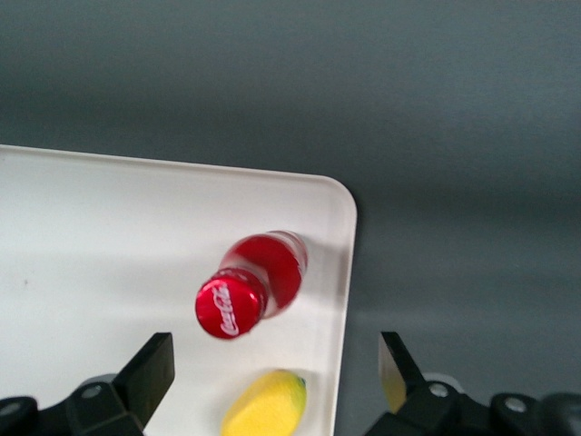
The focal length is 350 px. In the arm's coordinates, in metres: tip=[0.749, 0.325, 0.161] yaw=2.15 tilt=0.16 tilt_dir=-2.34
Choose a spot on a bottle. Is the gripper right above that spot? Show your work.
Bottle: pixel (255, 282)
Spot straight below the gripper: (281, 314)
Offset right in the image ≈ -0.007 m
Offset up in the image ≈ 0.025 m
Image right, in the arm's axes = (cos(yaw), sin(yaw)) = (cos(2.15), sin(2.15)) = (-0.547, 0.837)
Image up, in the arm's axes = (-sin(yaw), cos(yaw)) = (-0.837, -0.547)
Move = offset right × image right + offset up × image up = -0.007 × (-0.547, 0.837) + 0.025 × (-0.837, -0.547) = (-0.017, -0.020) m
Goal = tip + move = (0.749, 0.325) + (-0.017, -0.020) = (0.732, 0.305) m
Distance to move = √((-0.017)² + (-0.020)²) = 0.026 m
Lined up (within 0.02 m)? 0.026 ≥ 0.02, so no
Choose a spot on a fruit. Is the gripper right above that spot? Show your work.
Fruit: pixel (266, 403)
Spot straight below the gripper: (281, 314)
Offset right in the image ≈ -0.021 m
Offset up in the image ≈ -0.092 m
Image right, in the arm's axes = (cos(yaw), sin(yaw)) = (cos(2.15), sin(2.15)) = (-0.547, 0.837)
Image up, in the arm's axes = (-sin(yaw), cos(yaw)) = (-0.837, -0.547)
Move = offset right × image right + offset up × image up = -0.021 × (-0.547, 0.837) + (-0.092) × (-0.837, -0.547) = (0.088, 0.033) m
Goal = tip + move = (0.749, 0.325) + (0.088, 0.033) = (0.837, 0.358) m
Distance to move = √(0.088² + 0.033²) = 0.094 m
Lined up (within 0.02 m)? 0.094 ≥ 0.02, so no
